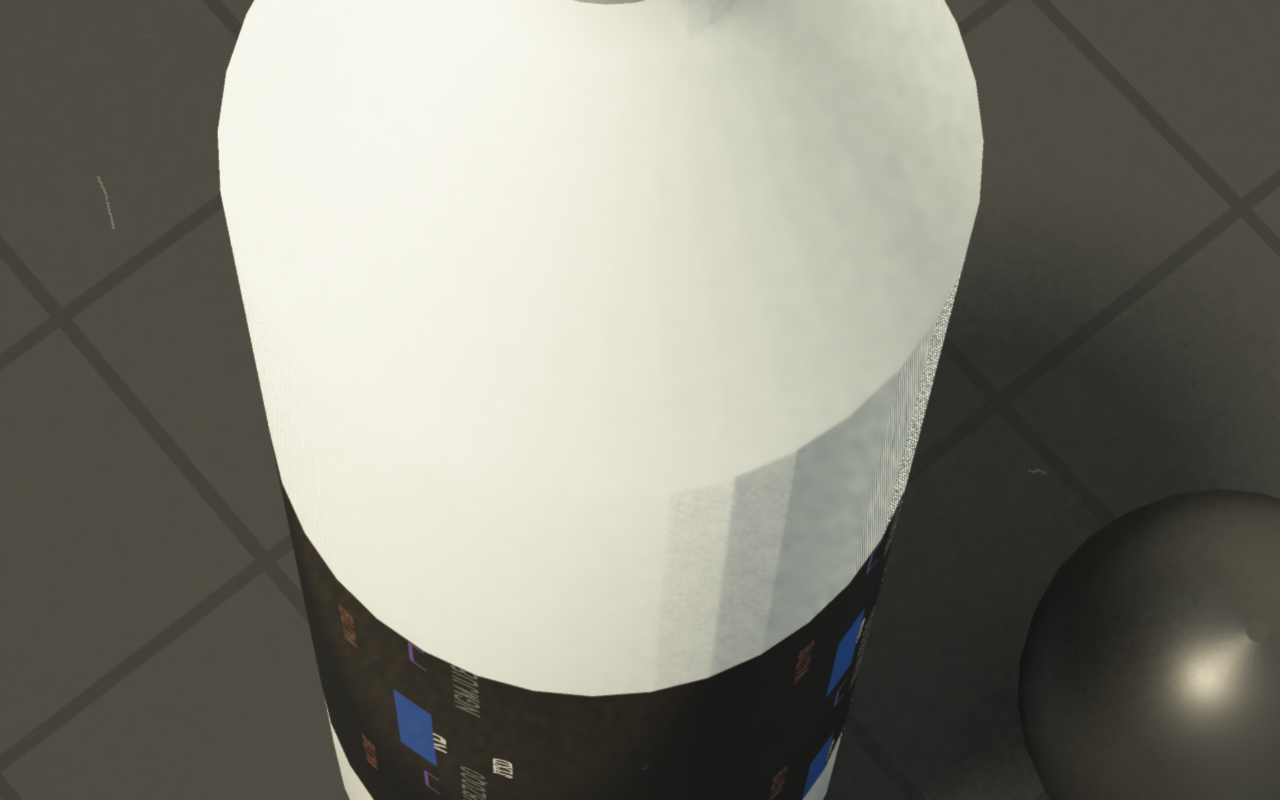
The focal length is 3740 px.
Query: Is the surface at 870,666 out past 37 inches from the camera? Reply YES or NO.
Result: NO.
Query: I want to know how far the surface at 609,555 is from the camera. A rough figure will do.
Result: 17 inches.
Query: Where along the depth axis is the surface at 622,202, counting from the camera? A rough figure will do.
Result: I'd estimate 15 inches.
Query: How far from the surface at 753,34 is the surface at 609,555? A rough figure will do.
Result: Straight line: 3 inches.
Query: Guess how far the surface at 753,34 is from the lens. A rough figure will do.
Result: Its depth is about 15 inches.
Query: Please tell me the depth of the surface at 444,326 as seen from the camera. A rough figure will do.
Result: It's roughly 16 inches from the lens.
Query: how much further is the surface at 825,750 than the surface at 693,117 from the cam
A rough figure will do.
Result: 8 inches.
